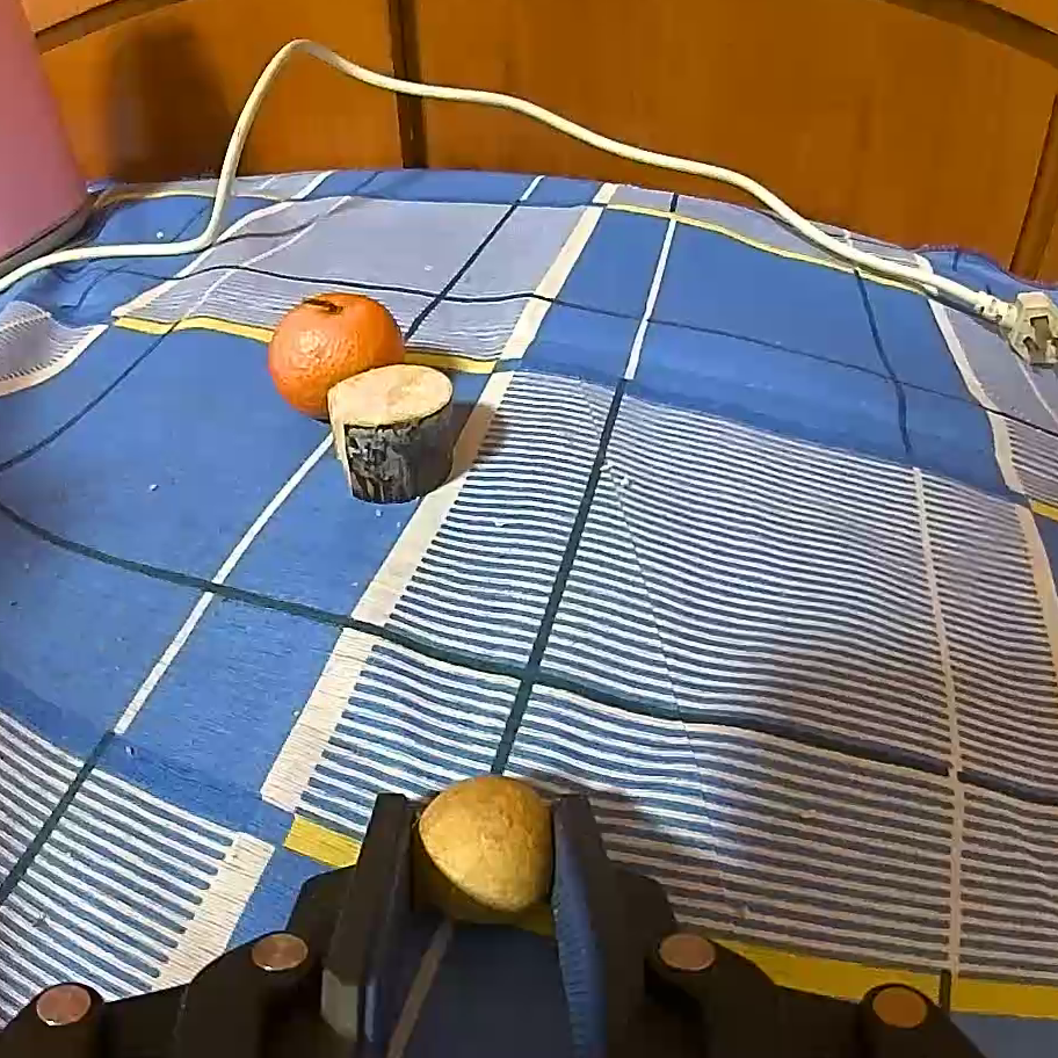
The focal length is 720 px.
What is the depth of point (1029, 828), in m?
0.11
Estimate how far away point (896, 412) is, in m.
0.20
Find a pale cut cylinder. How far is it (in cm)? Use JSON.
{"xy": [389, 415], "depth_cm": 16.0}
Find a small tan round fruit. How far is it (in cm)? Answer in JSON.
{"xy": [485, 834], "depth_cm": 10.6}
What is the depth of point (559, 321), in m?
0.23
